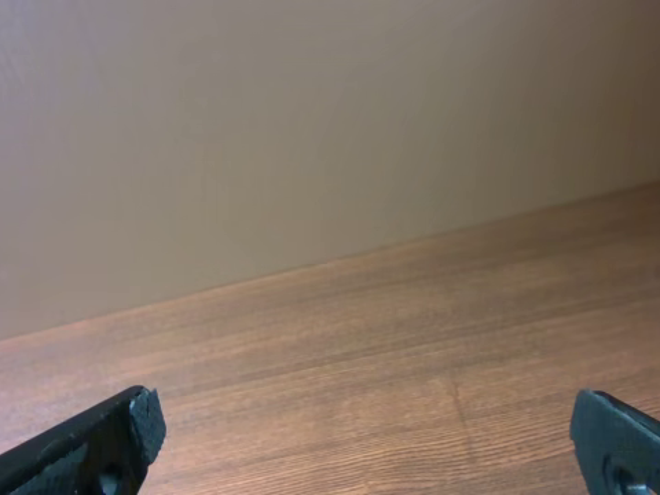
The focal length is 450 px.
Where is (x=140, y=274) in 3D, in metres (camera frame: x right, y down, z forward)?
(-0.258, 0.037, 0.635)

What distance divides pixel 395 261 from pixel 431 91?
8.59 inches

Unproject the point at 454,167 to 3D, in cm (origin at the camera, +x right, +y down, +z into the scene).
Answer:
(16.6, -10.7, 58.0)

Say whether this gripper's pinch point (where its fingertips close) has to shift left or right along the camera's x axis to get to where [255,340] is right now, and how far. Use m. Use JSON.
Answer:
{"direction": "left", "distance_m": 0.088}

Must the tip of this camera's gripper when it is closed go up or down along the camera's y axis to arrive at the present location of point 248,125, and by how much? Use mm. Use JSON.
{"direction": "up", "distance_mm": 183}

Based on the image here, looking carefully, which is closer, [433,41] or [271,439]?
[271,439]

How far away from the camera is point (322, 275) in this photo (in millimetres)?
596

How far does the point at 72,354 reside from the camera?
1.889 feet

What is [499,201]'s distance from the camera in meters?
0.60

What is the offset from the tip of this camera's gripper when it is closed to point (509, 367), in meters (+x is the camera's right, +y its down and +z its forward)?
(0.141, 0.065, 0.262)

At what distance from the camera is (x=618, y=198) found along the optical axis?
0.58 metres

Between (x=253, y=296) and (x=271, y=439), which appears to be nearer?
(x=271, y=439)

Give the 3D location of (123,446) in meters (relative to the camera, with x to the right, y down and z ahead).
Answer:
(-0.038, 0.037, 0.085)

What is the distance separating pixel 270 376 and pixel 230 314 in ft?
0.51

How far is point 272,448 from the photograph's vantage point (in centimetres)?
34.8

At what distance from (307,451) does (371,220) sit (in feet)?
1.12

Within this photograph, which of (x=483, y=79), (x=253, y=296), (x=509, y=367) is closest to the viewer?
(x=509, y=367)

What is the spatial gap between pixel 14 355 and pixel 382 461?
541mm

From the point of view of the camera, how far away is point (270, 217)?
60.5 centimetres

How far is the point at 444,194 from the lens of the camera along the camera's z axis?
59.6 centimetres

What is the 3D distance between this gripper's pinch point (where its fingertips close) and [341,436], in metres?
0.27

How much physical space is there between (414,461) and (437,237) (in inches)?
14.27

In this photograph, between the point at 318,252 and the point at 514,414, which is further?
the point at 318,252

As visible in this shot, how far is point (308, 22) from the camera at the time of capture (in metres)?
0.50

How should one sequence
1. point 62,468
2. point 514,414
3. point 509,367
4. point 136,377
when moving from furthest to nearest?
1. point 136,377
2. point 509,367
3. point 514,414
4. point 62,468

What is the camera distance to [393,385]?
375mm

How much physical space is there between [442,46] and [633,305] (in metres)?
0.35
